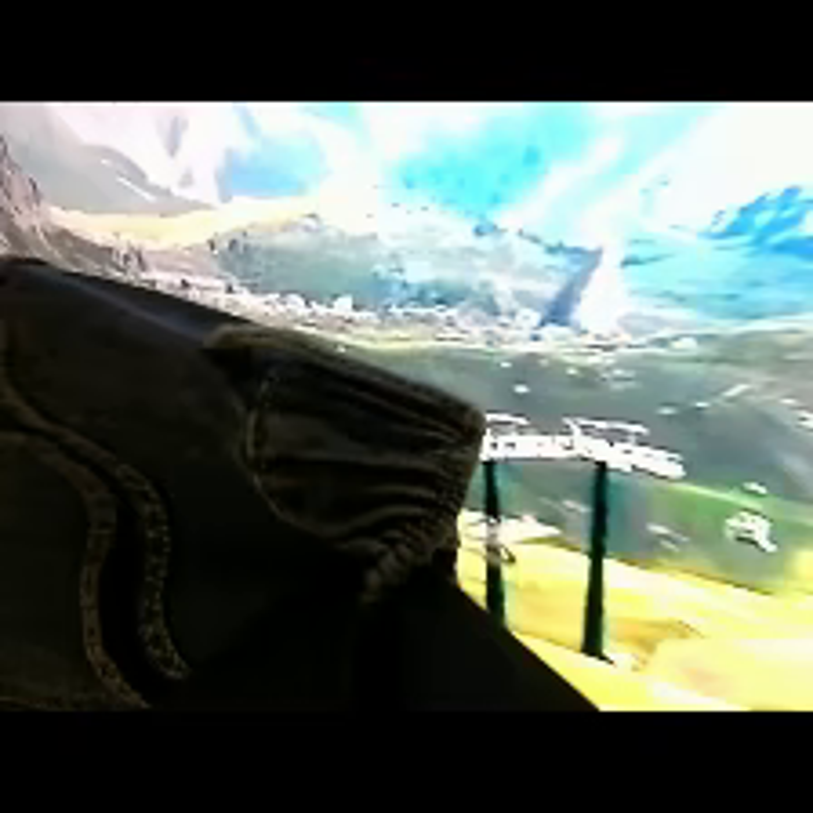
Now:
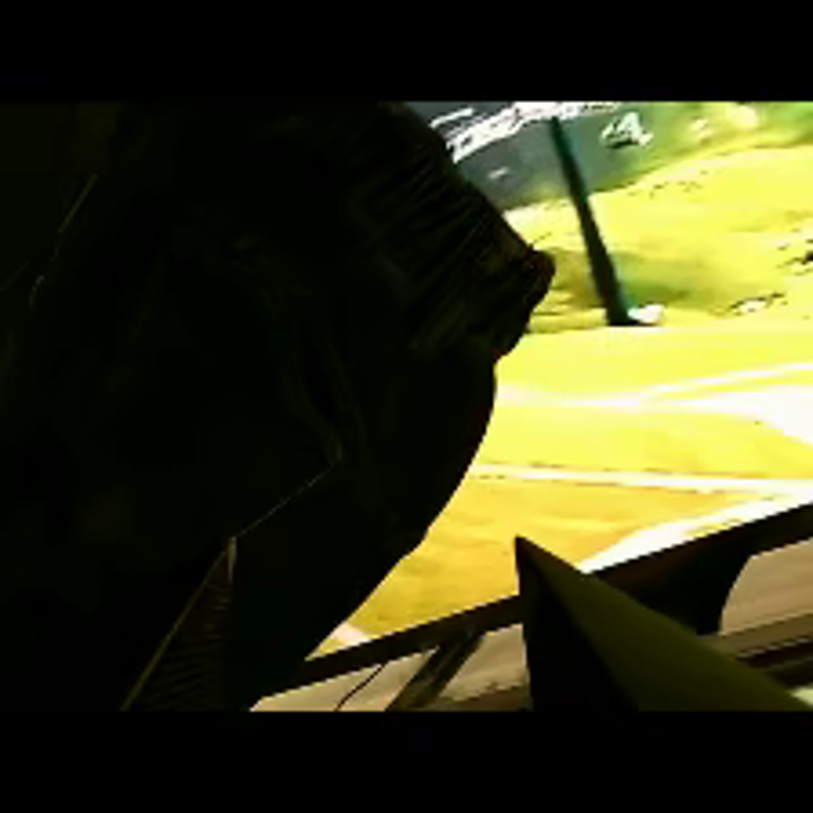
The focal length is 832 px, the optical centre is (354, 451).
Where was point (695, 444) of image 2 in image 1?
out of view
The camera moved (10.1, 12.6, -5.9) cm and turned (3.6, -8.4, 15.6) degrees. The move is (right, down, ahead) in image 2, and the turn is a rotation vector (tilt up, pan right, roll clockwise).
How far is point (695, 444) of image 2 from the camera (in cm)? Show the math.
Same point in image 1: out of view, so can't triangulate
Estimated depth: about 31.3 cm
